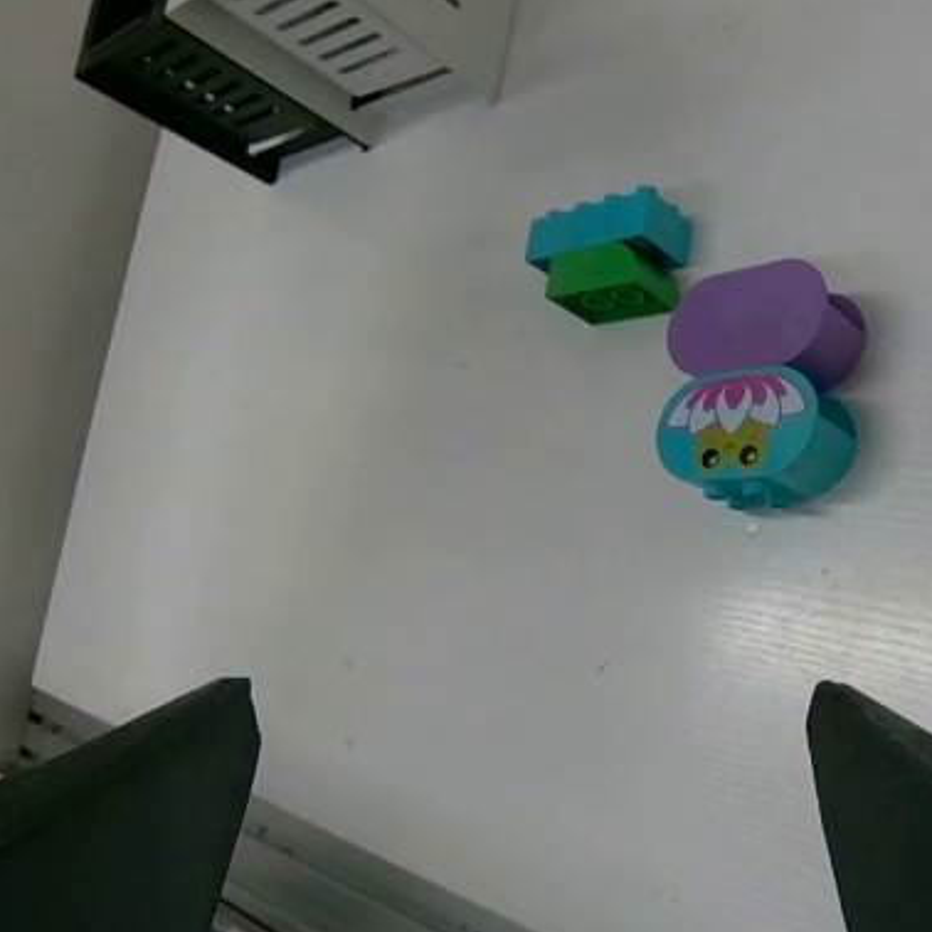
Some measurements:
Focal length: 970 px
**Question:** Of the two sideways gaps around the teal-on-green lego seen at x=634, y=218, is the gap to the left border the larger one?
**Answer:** yes

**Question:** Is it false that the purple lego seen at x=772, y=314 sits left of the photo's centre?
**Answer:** yes

